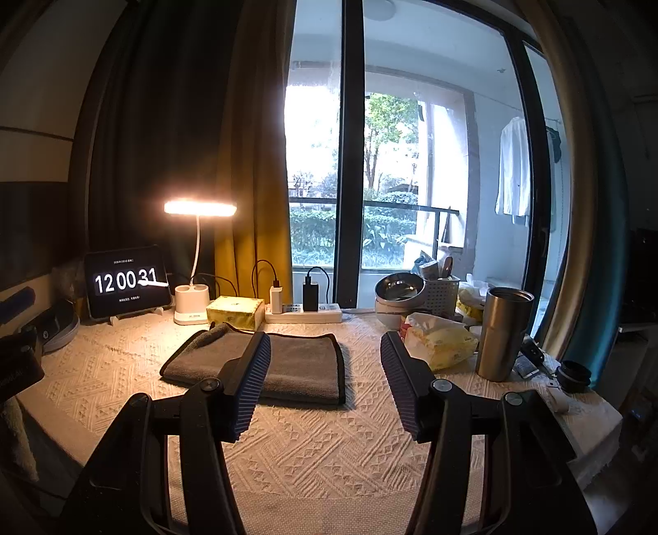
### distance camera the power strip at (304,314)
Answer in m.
About 0.609 m.

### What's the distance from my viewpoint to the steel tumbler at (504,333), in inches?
The steel tumbler at (504,333) sits about 12.6 in away.

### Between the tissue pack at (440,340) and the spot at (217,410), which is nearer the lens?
The spot at (217,410) is in front.

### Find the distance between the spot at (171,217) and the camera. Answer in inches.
Close to 23.5 in.

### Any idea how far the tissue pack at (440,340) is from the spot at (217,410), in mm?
Somewhere around 416 mm.

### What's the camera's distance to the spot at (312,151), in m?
The spot at (312,151) sits about 0.781 m away.

